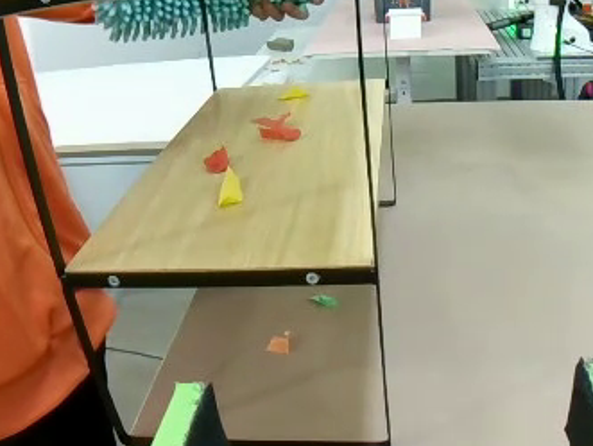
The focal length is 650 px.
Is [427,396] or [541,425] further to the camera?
[427,396]

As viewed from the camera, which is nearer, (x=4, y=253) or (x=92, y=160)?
(x=4, y=253)

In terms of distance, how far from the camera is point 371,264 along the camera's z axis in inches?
14.65

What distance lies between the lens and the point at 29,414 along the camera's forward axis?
647 millimetres

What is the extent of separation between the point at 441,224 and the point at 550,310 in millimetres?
199

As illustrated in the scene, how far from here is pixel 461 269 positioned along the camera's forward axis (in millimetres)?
649

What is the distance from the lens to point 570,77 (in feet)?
6.647

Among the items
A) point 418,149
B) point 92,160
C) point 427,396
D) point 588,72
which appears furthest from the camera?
point 588,72

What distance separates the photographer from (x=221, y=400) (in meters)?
0.518

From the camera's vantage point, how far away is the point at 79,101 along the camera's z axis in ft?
4.574

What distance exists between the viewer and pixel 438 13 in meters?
2.352

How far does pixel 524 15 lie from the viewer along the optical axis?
228.9 cm

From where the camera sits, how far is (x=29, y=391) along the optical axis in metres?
0.644

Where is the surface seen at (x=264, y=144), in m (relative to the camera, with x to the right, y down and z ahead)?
(-0.029, -0.069, 0.566)

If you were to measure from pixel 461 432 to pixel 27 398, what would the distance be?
45.4 centimetres

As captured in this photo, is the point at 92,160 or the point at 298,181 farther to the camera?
the point at 92,160

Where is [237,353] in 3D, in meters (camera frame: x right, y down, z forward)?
(-0.053, 0.116, 0.569)

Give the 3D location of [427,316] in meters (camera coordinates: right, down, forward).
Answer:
(0.120, 0.087, 0.587)

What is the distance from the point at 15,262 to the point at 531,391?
1.612 feet

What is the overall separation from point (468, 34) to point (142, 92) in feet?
3.816

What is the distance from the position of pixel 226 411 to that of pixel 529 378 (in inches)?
9.66

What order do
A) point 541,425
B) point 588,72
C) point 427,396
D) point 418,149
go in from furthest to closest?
point 588,72, point 418,149, point 427,396, point 541,425

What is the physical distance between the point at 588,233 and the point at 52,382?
0.620 m
